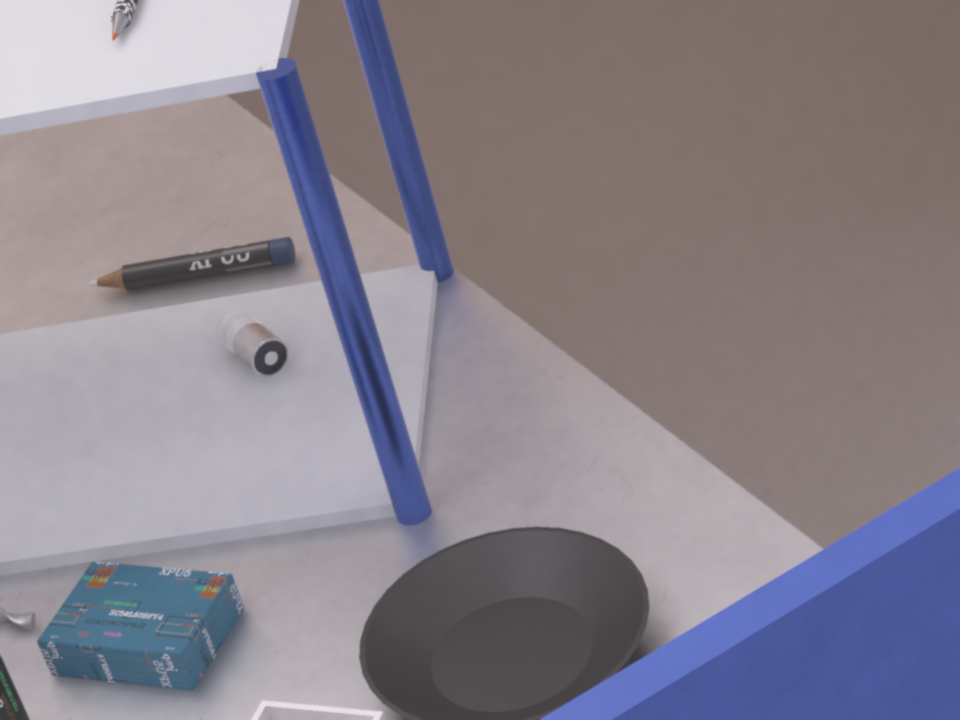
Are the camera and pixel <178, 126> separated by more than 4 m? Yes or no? No
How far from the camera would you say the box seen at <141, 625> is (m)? 1.36
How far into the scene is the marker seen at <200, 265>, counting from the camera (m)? 1.68
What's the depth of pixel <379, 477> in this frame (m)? 1.45
